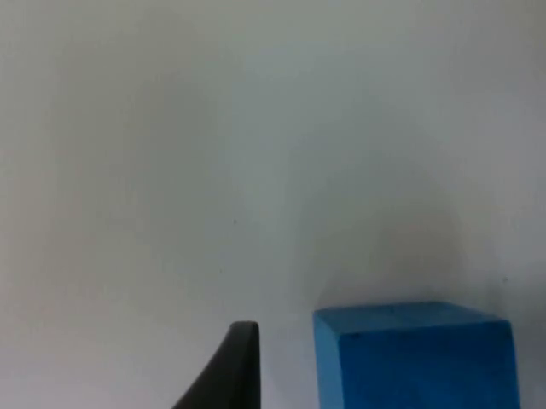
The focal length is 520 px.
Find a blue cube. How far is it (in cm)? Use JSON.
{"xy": [415, 357], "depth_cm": 14.4}
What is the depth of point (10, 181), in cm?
18.9
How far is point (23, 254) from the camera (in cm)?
18.7
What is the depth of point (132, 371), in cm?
18.6
